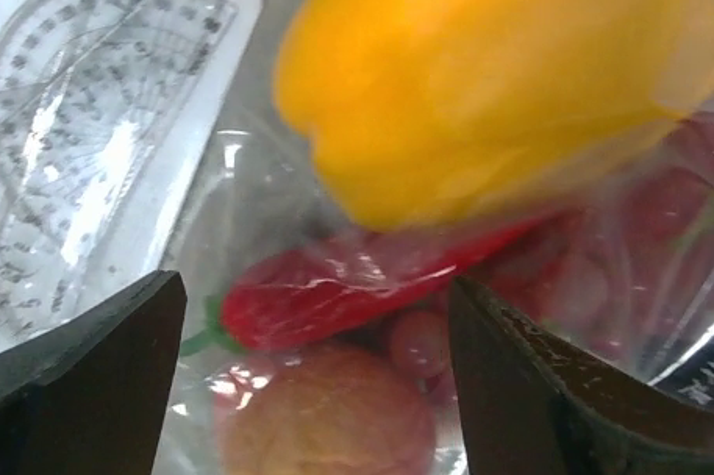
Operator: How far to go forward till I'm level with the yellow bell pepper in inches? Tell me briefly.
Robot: Approximately 0.5 in.
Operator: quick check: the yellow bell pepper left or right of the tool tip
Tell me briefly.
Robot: right
